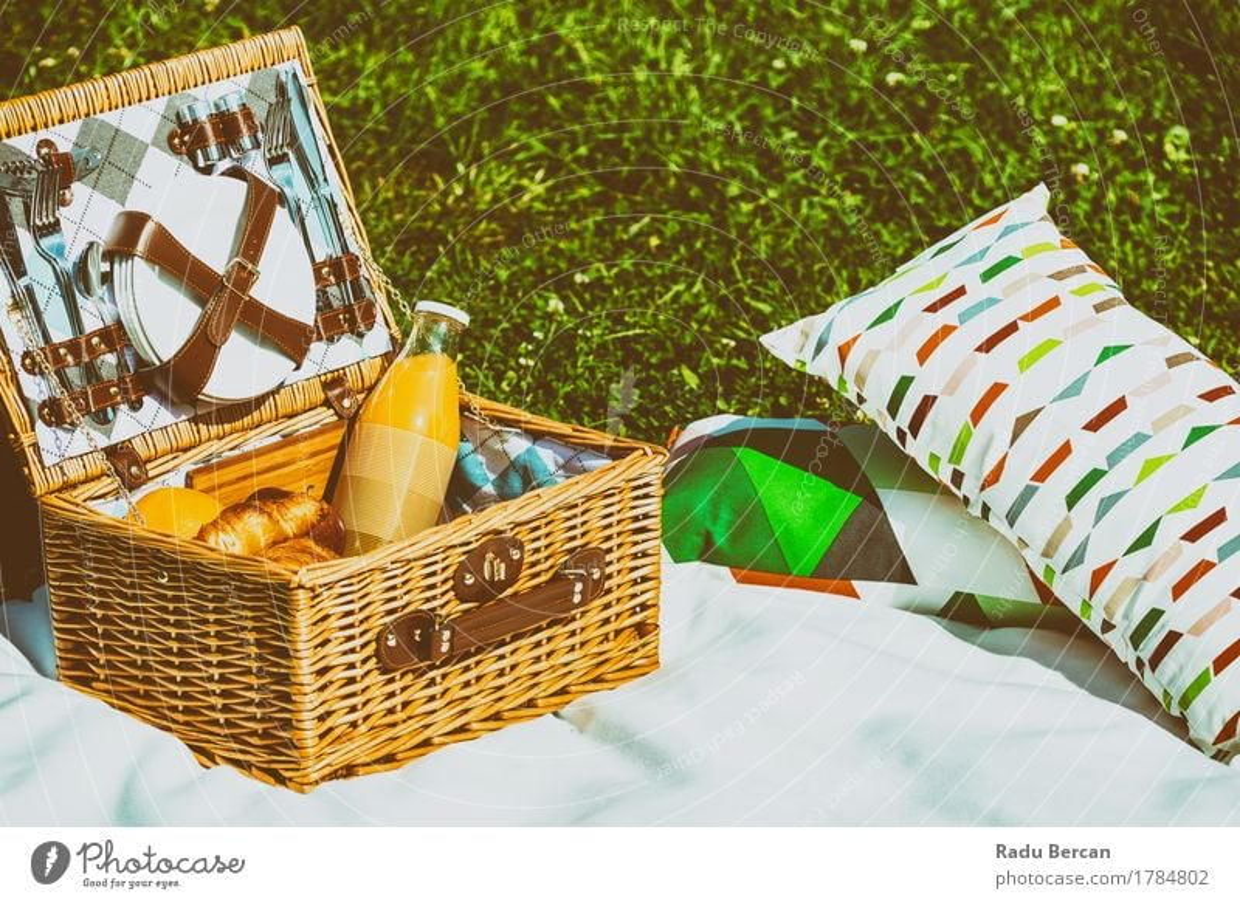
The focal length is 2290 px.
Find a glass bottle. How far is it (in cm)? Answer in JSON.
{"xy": [403, 437], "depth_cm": 178.8}
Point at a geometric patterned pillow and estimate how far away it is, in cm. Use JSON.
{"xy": [840, 521], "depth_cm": 181.6}
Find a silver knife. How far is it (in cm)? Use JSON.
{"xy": [316, 172], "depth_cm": 182.7}
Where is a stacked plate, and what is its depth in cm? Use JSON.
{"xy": [214, 248], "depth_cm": 177.1}
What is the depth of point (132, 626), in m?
1.613
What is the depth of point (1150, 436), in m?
1.672
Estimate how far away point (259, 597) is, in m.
1.525
